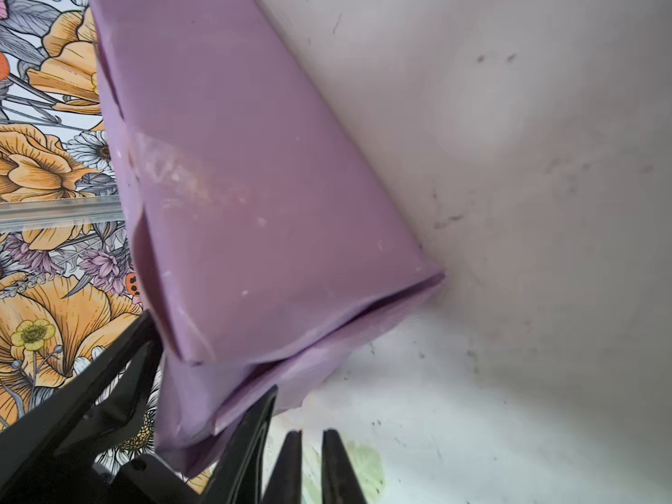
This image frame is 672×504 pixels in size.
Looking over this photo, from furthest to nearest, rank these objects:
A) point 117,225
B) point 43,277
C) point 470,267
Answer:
point 117,225
point 43,277
point 470,267

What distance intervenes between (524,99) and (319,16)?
9.0 cm

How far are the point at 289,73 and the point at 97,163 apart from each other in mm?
616

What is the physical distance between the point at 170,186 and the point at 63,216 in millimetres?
773

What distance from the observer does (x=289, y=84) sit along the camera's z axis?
4.74 inches

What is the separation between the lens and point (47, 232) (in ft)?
2.004

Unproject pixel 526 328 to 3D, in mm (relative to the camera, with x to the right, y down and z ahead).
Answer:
(52, 20, 88)

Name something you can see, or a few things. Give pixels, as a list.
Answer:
- clear tape strip (174, 168)
- paper (260, 196)

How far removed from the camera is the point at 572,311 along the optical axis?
0.079 metres

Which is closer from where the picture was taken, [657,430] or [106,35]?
[657,430]

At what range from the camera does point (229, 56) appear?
120 mm

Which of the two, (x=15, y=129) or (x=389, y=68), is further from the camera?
(x=15, y=129)

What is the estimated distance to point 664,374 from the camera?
68 mm

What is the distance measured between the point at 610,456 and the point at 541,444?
0.61 inches

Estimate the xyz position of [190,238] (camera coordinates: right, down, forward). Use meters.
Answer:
(-0.039, -0.003, 0.079)

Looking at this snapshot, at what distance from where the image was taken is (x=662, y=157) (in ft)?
0.213

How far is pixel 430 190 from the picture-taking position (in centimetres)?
10.3

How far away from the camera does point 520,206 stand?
0.276 feet
